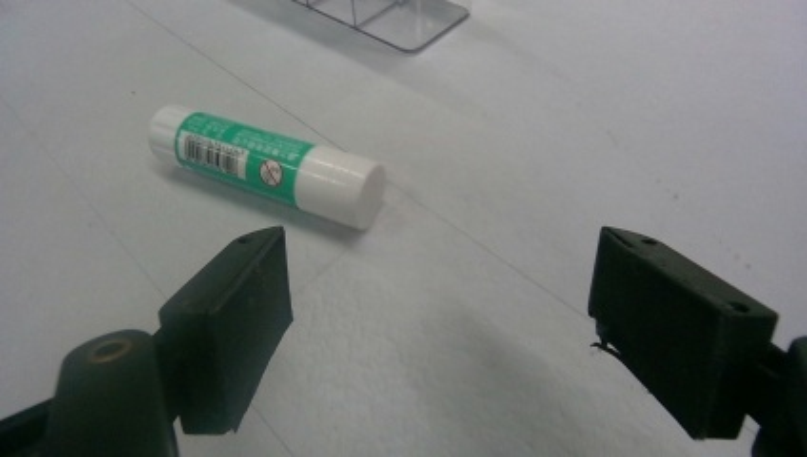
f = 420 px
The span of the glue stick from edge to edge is 0.9 inches.
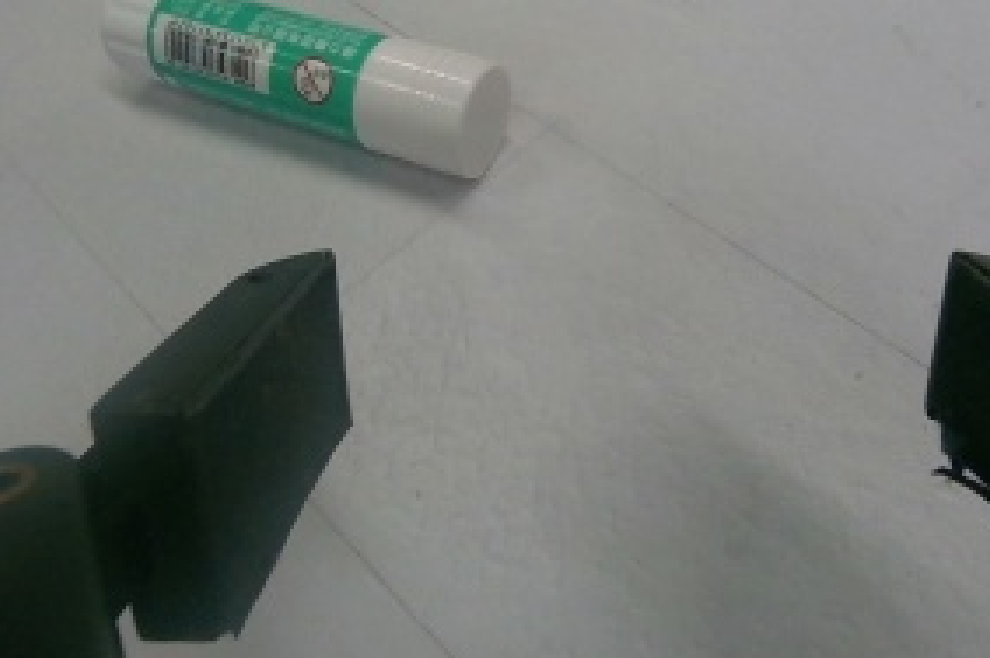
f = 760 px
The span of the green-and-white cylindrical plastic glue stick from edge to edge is 0.9 inches.
